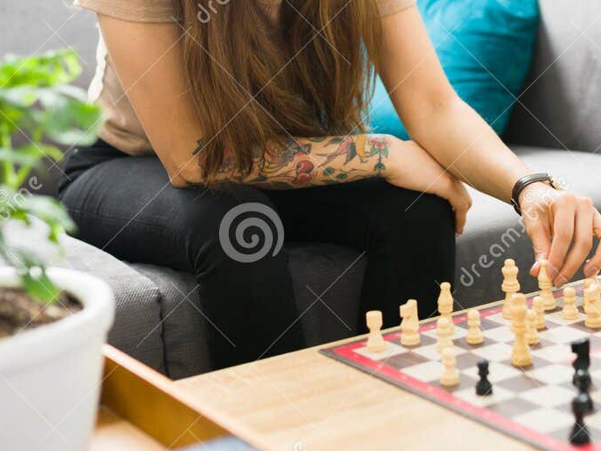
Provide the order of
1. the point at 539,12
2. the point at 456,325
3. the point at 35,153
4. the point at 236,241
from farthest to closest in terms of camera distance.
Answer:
the point at 539,12
the point at 236,241
the point at 456,325
the point at 35,153

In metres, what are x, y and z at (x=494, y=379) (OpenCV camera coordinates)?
(0.19, 0.15, 1.15)

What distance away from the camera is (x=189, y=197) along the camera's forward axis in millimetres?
1667

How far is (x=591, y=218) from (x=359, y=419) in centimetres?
52

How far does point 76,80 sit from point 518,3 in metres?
0.87

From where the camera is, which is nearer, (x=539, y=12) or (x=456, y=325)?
(x=456, y=325)

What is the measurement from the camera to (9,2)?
2203mm

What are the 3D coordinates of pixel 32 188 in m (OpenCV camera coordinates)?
(-0.48, -0.07, 2.18)

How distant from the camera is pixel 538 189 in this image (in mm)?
1576

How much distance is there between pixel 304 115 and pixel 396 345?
0.56 meters

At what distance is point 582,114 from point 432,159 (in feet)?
2.10

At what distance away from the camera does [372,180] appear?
5.74 feet

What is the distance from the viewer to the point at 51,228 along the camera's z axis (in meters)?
0.79

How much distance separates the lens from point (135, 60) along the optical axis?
1.64 metres

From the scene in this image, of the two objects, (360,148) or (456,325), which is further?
(360,148)

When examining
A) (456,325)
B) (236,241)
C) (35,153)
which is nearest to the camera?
(35,153)

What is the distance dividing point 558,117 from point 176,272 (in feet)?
3.18

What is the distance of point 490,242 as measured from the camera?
188 cm

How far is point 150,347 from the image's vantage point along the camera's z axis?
5.44 feet

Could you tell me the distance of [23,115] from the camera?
29.7 inches

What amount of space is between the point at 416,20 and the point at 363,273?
15.7 inches

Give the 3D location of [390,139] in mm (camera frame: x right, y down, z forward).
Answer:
(129, -123, 1719)

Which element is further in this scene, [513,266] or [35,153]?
[513,266]
